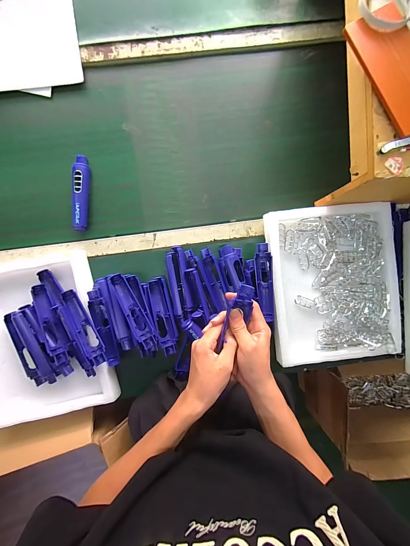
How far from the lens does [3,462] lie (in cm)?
54.3

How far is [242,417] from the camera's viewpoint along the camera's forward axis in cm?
41.3

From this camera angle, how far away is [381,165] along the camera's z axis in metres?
0.389

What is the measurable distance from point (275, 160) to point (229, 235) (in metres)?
0.218

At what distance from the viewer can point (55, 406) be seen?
0.566 meters

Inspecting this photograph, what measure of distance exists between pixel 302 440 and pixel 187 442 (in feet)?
0.554

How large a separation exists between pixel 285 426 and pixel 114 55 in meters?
0.836

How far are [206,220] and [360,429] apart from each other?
0.997 metres

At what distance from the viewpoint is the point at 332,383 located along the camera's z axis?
0.828 meters

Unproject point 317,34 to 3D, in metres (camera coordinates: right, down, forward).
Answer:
(0.274, -0.582, 0.585)

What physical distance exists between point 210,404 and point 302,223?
1.412 ft

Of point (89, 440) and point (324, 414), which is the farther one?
point (324, 414)

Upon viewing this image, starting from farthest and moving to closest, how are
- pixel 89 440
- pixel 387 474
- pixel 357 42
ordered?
pixel 387 474
pixel 89 440
pixel 357 42

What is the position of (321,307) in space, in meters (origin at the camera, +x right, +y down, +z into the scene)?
(0.275, 0.082, 0.567)

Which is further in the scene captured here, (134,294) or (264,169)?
(264,169)

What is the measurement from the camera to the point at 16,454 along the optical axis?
552mm

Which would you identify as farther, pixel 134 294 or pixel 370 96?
pixel 134 294

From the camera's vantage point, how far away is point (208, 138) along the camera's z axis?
57.7cm

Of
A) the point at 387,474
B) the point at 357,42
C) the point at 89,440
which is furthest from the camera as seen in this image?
the point at 387,474

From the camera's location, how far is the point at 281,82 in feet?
1.949

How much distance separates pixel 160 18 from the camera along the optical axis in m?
0.573

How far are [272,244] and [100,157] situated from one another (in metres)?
0.456

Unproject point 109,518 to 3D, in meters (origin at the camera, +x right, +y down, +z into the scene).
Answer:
(-0.098, 0.252, 0.247)
